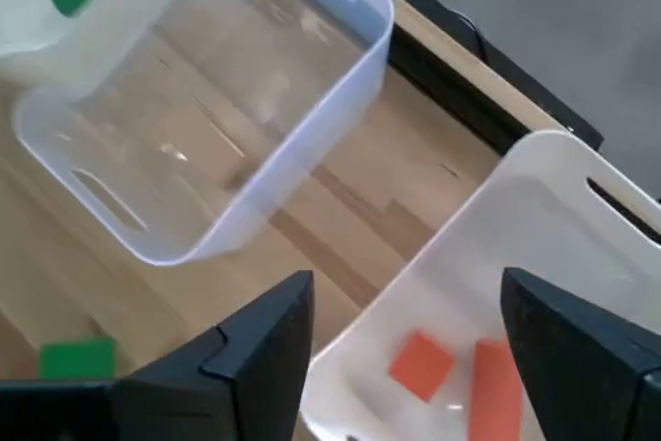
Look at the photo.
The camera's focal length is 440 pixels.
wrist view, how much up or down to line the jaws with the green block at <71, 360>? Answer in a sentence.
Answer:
That's 13.0 centimetres down, gripper frame.
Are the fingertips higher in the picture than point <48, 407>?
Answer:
Yes.
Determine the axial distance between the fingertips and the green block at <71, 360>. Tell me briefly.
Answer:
13.0 centimetres along the approach axis.
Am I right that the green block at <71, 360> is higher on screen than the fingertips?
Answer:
No.
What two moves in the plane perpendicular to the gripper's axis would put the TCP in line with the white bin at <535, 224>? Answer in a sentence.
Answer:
Shift 9.9 centimetres to the right and 5.5 centimetres down.
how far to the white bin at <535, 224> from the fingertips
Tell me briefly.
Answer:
About 20.7 centimetres from the white bin at <535, 224>.
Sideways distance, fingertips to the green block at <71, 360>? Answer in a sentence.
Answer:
I'd say 20.0 centimetres to the left.
